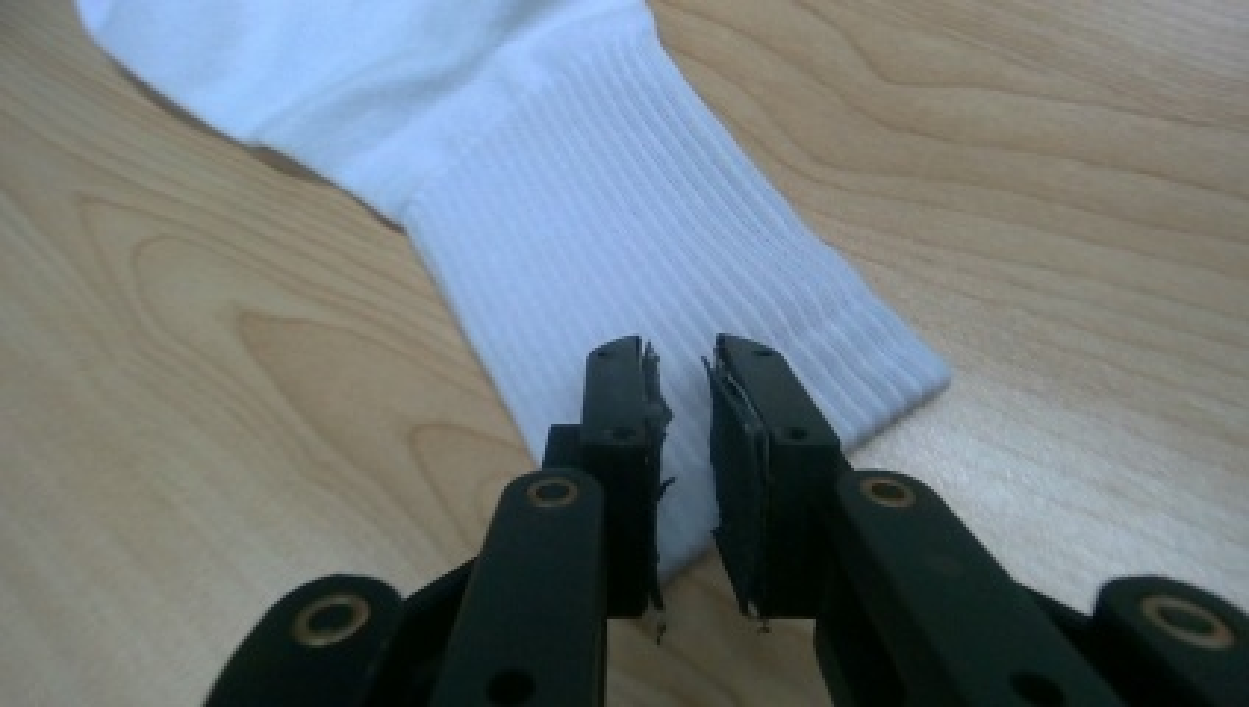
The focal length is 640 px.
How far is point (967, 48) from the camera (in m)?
0.140
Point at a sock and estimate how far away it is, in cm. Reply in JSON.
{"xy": [505, 119], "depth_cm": 15.4}
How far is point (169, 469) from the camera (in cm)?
14.6
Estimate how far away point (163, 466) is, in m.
0.146
